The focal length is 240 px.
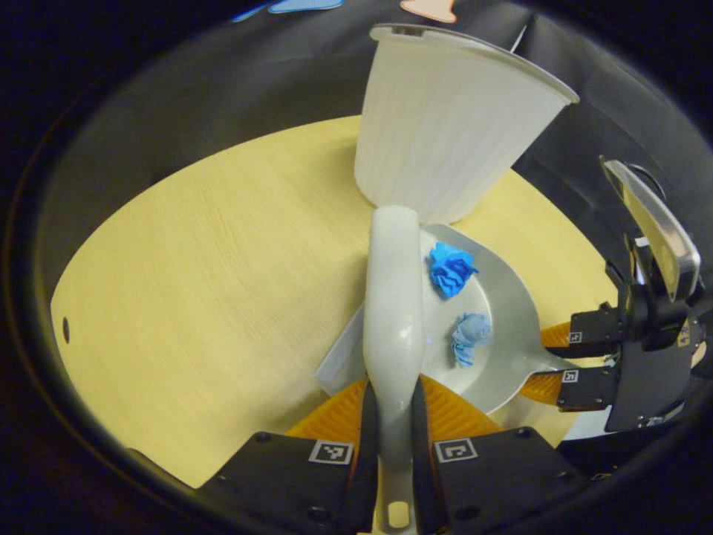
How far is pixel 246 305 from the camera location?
212 millimetres

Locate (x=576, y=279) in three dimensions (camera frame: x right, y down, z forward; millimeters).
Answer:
(380, 23, 281)

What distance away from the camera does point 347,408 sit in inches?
4.08

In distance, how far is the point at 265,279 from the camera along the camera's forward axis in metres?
0.226

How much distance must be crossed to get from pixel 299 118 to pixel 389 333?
499 millimetres

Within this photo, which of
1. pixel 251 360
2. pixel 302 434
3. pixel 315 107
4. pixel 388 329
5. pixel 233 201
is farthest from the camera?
pixel 315 107

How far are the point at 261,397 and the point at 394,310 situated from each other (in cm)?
16.4

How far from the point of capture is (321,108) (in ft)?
1.300

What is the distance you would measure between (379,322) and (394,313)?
0.033 feet

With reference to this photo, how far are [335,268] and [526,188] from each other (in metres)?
0.468

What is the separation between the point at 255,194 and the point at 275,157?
97mm

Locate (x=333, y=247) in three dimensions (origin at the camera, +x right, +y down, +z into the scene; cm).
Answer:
(-2.5, -2.4, 25.1)

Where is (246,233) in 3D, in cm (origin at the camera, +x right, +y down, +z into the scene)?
(-12.7, -4.3, 25.0)

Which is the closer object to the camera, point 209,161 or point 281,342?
point 281,342

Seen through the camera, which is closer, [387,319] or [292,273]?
[387,319]

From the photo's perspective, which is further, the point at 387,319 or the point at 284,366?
the point at 284,366

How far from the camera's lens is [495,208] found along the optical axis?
33.7cm

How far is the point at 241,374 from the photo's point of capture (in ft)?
0.601

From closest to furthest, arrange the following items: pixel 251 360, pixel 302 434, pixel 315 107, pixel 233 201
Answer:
pixel 302 434, pixel 251 360, pixel 233 201, pixel 315 107

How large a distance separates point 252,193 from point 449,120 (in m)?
0.251

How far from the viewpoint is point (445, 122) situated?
0.138 metres

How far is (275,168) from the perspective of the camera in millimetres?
308

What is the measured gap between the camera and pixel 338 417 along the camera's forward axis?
0.094 metres
